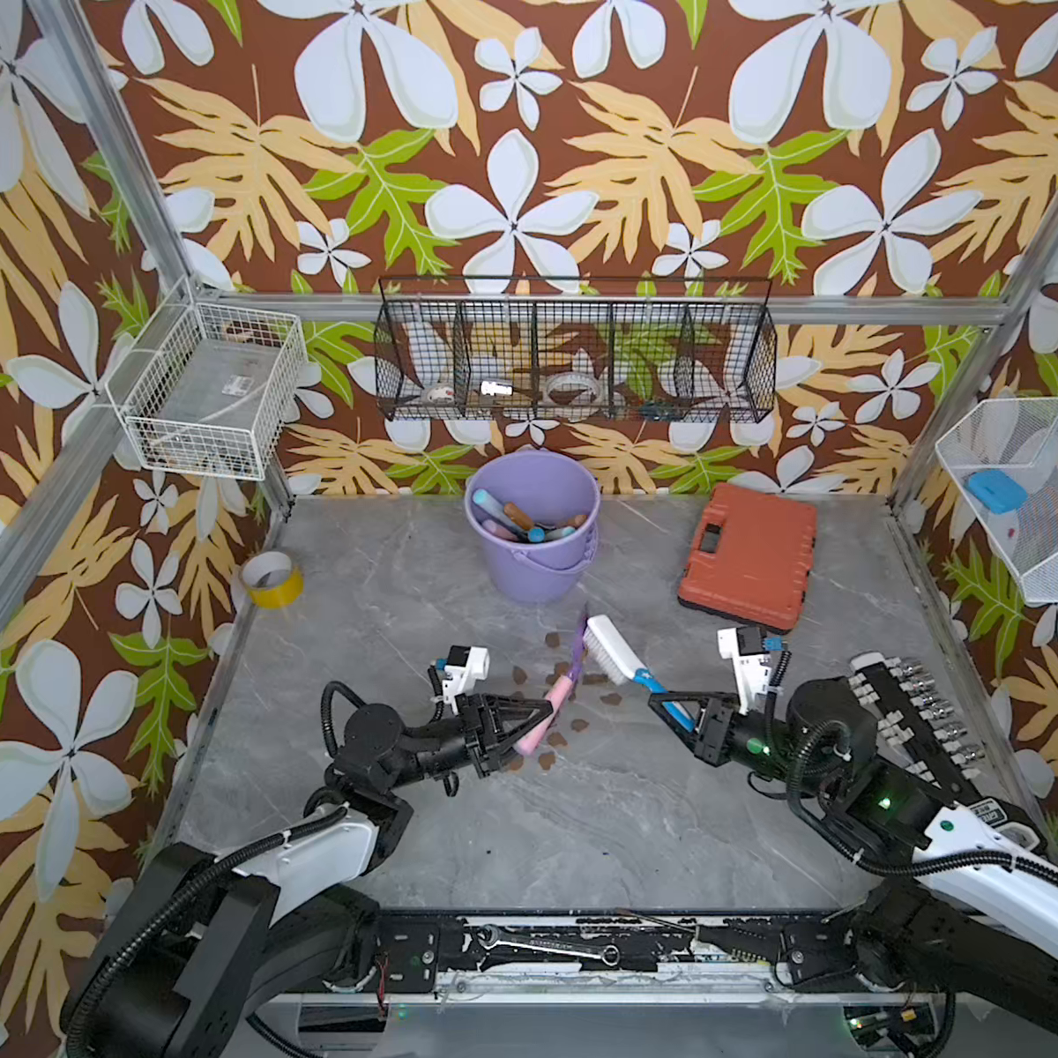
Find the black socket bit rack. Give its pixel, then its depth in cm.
(903, 690), 96.6 cm
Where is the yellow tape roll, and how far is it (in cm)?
(271, 579), 111.4 cm
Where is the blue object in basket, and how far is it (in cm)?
(996, 489), 86.8 cm
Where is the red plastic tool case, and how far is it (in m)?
(748, 559), 1.065 m
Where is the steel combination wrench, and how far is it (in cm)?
(488, 938), 77.3 cm
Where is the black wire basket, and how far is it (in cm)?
(485, 347), 98.4 cm
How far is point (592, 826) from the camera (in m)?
0.856
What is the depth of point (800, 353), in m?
1.027
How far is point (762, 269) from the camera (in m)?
0.911
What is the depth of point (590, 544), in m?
1.047
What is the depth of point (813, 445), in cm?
117.2
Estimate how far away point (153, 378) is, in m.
0.822
